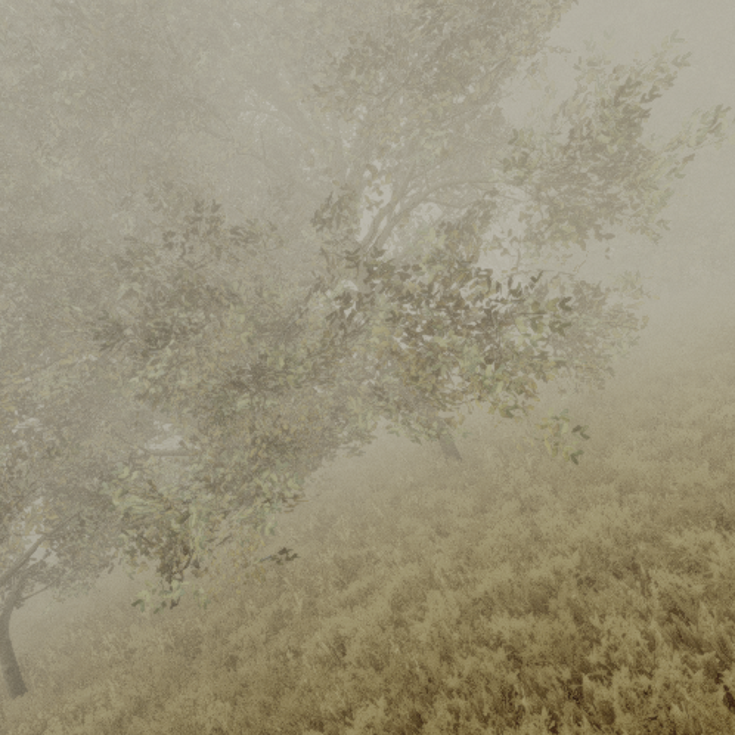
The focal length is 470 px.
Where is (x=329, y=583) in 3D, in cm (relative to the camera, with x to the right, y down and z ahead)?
(-64, 359, 771)

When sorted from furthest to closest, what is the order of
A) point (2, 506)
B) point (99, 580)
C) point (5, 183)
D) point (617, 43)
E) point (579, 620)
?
point (617, 43)
point (99, 580)
point (5, 183)
point (2, 506)
point (579, 620)

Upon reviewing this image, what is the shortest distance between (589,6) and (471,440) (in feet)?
52.3

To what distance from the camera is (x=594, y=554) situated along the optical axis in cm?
599

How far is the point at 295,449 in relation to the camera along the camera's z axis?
8667mm

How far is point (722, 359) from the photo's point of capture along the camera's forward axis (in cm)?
1039

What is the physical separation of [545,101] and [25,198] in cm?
1024

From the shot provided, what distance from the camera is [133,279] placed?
7852 millimetres

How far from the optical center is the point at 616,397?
11.2 metres

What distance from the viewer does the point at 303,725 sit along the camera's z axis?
5.09 meters

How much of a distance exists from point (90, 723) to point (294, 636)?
3025 millimetres

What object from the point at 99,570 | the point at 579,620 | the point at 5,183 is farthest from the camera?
the point at 99,570

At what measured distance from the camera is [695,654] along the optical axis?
162 inches

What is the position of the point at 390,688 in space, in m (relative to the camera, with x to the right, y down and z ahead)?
(0.23, 3.36, 4.88)

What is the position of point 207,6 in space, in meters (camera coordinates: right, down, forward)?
(-3.31, -7.38, 9.68)

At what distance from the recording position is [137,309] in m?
8.81

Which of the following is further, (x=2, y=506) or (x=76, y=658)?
(x=76, y=658)

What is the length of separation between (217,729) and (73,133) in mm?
9835

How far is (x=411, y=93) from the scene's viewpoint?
27.0 ft

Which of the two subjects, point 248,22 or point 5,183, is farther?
point 248,22

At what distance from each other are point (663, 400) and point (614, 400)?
1.07m

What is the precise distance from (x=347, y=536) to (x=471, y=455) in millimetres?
4035

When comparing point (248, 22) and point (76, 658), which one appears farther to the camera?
point (248, 22)
